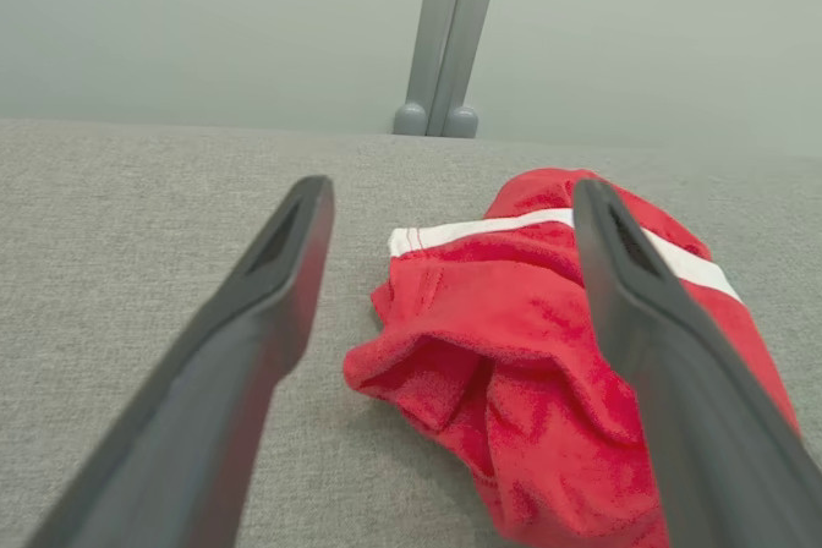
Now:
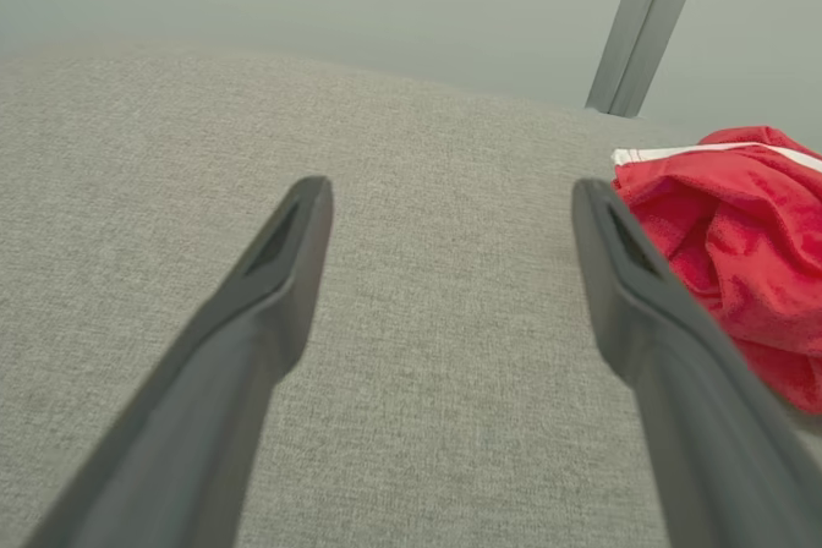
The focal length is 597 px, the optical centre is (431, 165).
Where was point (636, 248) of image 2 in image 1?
on the gripper
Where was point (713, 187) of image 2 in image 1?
[489, 346]
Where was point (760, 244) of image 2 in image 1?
[557, 417]
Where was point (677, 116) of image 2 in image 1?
[503, 103]
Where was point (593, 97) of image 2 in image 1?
[413, 93]
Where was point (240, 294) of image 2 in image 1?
on the gripper
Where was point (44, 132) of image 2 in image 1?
out of view
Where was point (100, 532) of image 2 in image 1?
on the gripper
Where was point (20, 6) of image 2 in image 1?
out of view
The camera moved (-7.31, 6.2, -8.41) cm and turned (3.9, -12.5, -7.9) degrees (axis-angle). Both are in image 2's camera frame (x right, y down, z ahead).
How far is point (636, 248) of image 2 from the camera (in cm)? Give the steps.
In image 1: it moves with the camera, so can't triangulate
Depth by eye ≈ 8.8 cm
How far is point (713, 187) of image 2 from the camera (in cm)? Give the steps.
In image 1: (489, 346)
Lens distortion: small
With the camera's turn undone = (489, 346) rotated by (-3.9, 12.5, 7.9) degrees = (598, 416)
Parallax in y = 416 - 187 = 229 px
Pixels from centre = 416 - 165 = 251 px
Depth = (focal length · move down - pixels from centre · move ahead) / parallax = (597 · 6.2 - 251 · (-8.41)) / 229 = (3701.4 - (-2110.91)) / 229 = 5812.31 / 229 = 25.4 cm
